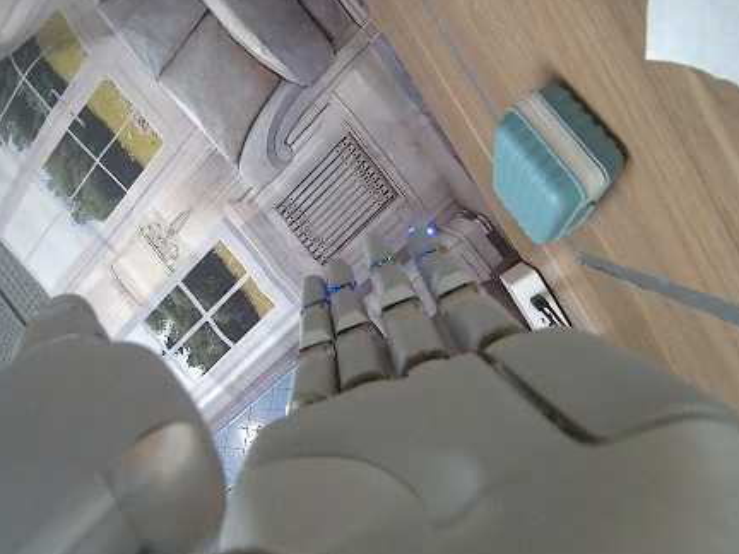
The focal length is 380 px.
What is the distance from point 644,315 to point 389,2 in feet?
1.475

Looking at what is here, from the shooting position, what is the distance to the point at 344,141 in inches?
27.40

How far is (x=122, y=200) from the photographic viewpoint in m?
0.702

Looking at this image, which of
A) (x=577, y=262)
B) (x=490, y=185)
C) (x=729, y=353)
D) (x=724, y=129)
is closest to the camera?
(x=724, y=129)

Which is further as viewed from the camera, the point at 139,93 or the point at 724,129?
the point at 139,93

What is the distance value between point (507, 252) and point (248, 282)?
1.576 feet

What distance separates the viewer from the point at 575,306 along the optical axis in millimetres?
596

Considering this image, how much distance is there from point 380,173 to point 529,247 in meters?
0.271

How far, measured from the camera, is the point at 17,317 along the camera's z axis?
1.279 metres

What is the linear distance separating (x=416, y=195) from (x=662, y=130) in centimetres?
50.5

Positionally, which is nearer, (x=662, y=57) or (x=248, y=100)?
(x=662, y=57)

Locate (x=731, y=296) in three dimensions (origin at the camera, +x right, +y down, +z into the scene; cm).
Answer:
(21.0, 1.1, 26.5)

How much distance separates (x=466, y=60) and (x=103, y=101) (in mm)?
650

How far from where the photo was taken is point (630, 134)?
253 millimetres

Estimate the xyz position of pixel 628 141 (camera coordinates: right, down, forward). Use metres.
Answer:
(0.151, -0.075, 0.259)

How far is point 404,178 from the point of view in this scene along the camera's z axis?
0.716 metres

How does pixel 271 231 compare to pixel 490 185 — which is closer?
pixel 490 185

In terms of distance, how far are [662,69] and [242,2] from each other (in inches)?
25.64

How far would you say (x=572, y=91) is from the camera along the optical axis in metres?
0.279

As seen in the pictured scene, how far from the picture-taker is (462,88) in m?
0.472

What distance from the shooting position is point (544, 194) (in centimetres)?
28.4

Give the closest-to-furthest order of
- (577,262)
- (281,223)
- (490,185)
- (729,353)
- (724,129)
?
(724,129), (729,353), (577,262), (490,185), (281,223)

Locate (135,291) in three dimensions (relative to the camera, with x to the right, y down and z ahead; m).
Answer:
(-0.495, 0.028, 0.736)
